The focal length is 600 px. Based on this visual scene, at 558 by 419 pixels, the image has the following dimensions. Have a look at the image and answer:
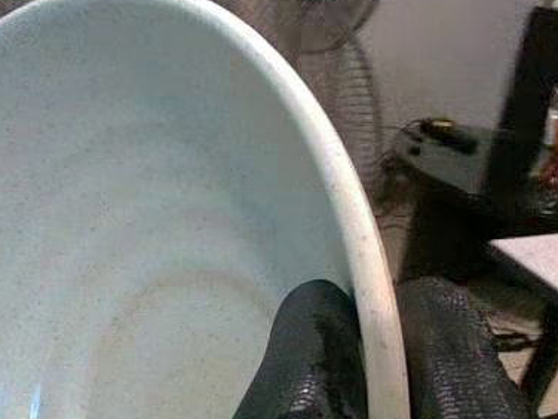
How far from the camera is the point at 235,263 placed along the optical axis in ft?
0.403

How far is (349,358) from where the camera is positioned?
2.64 inches

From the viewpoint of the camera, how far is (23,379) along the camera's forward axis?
0.146 m

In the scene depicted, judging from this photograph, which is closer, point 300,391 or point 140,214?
point 300,391

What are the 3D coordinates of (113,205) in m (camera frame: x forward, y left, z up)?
(0.141, 0.038, 0.001)

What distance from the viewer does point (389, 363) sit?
0.209 feet

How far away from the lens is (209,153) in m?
0.121

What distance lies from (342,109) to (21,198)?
493 mm

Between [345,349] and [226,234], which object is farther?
[226,234]

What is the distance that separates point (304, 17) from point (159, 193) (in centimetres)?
47.5

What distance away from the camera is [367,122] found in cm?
62.4

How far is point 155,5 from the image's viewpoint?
0.103m

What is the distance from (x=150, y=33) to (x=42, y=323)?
77mm

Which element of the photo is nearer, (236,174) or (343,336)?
(343,336)

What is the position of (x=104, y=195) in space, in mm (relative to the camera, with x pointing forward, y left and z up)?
(141, 40, 3)

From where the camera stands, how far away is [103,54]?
122 mm

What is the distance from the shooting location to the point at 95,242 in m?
0.143

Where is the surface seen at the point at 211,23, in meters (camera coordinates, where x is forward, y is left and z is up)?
(0.093, 0.010, 0.027)

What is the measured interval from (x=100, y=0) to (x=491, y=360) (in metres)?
0.089

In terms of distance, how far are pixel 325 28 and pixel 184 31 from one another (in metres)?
0.502

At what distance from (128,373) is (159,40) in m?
0.072
